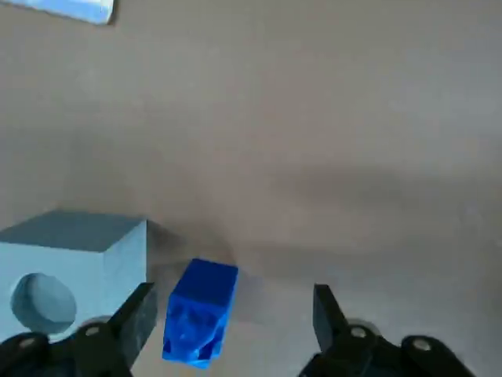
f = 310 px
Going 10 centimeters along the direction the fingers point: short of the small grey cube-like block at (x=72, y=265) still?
Nope.

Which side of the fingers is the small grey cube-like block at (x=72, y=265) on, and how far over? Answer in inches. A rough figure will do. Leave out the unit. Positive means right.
-5

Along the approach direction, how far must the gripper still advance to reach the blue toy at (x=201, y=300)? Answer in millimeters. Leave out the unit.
66

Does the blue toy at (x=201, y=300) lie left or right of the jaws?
left

